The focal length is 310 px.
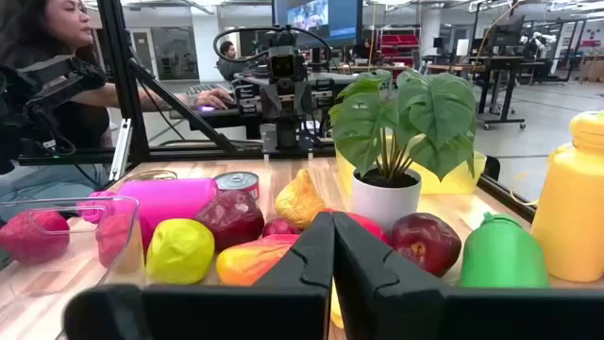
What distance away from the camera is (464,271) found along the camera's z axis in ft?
1.006

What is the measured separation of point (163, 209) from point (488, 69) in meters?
5.093

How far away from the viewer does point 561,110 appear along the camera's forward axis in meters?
5.166

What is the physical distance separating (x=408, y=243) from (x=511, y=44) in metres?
4.993

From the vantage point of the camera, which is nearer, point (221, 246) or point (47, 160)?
point (221, 246)

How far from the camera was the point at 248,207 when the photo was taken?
402 mm

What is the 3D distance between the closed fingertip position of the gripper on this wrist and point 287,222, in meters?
0.301

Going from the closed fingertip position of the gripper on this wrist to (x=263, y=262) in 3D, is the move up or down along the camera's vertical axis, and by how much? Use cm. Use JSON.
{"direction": "down", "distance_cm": 7.6}

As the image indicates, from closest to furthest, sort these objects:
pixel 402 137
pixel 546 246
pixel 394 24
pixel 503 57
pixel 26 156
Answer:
pixel 402 137 → pixel 546 246 → pixel 26 156 → pixel 503 57 → pixel 394 24

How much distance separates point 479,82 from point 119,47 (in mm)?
5309

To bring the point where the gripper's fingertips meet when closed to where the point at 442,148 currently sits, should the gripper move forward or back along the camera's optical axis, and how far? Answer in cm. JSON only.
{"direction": "forward", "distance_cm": 20.2}

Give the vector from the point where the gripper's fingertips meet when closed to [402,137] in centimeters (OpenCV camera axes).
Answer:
(9.0, -5.3, 20.0)

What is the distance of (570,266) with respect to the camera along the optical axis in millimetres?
342

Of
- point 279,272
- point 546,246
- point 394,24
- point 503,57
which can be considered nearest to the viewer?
point 279,272

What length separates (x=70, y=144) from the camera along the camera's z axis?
2.534 feet

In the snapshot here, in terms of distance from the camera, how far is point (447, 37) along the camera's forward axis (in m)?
5.059

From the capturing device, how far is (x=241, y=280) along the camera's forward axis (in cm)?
31.4

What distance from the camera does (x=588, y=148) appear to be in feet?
1.026

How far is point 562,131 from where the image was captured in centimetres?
409.6

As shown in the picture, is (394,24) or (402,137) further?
(394,24)

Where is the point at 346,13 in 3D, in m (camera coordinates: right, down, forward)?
(0.144, -0.508, 0.988)

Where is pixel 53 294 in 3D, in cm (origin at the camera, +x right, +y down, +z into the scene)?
(-27.7, 13.7, 34.0)

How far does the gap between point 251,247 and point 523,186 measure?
9.677 feet

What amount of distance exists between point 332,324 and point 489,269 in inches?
6.12

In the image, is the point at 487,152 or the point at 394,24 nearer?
the point at 487,152

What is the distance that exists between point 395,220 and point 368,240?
1.125 feet

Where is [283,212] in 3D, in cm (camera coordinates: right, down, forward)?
(-2.7, 6.0, 44.6)
